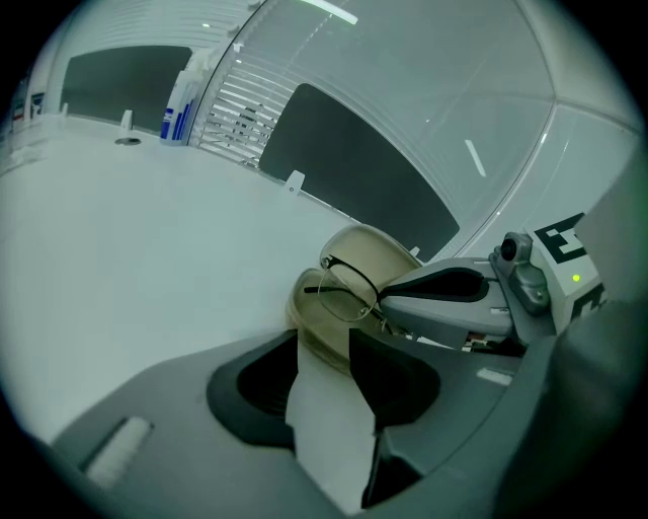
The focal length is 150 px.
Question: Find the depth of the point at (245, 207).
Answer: ~0.215 meters

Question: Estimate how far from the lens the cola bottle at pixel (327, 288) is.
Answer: cola bottle not found

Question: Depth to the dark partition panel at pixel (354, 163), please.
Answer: ~0.360 meters

